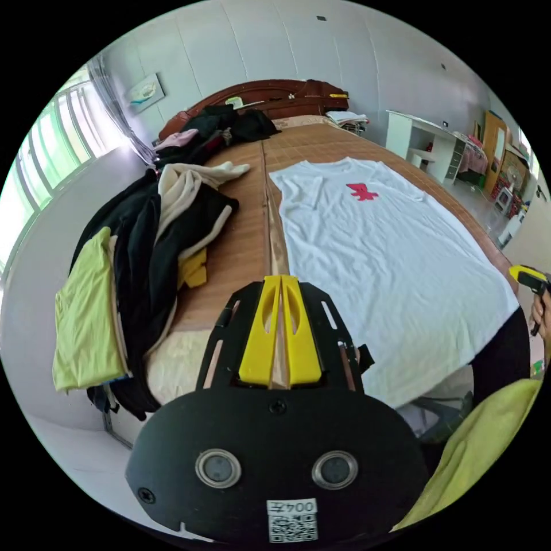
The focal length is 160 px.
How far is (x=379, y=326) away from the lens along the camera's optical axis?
0.839 ft

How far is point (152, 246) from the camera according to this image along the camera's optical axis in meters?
0.382

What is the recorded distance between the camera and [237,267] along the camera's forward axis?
0.431 m

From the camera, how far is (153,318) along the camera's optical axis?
0.344 metres

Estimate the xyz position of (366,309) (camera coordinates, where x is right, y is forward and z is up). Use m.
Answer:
(0.171, 0.283, -0.056)

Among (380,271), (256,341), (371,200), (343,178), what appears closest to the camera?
(256,341)

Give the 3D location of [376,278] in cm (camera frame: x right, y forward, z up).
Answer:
(22.2, 32.7, 0.6)

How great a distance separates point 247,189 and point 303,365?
77.0 centimetres

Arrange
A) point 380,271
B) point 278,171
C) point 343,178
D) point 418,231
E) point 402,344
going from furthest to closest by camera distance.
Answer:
point 278,171, point 343,178, point 418,231, point 380,271, point 402,344

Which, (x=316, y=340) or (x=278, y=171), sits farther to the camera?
(x=278, y=171)

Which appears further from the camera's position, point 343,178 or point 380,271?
point 343,178

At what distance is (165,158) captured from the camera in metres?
0.971

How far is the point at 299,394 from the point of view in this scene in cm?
5.0

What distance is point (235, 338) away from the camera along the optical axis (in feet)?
0.247

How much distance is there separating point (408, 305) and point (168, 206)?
70.2 cm

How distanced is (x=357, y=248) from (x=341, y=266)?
77mm

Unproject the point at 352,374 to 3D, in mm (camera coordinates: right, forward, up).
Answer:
(33, 61, -42)

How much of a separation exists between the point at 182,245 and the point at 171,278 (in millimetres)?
98

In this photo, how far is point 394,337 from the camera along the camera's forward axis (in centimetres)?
23.6

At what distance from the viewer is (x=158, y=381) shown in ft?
0.852

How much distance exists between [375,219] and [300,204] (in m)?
0.256

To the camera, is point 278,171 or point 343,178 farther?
point 278,171

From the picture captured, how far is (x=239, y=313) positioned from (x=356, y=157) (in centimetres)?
111.3
